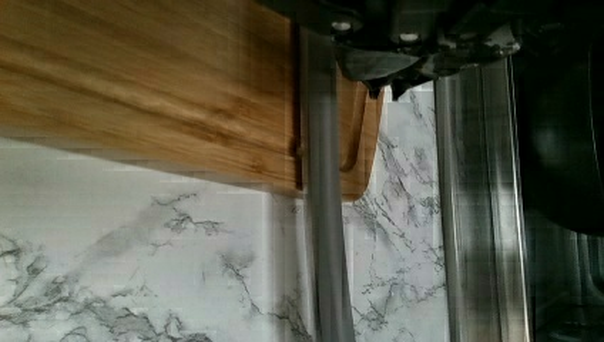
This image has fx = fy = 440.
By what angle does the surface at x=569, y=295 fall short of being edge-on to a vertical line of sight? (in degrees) 79 degrees
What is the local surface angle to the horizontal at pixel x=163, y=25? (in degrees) 2 degrees
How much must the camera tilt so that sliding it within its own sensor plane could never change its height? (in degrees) 46 degrees
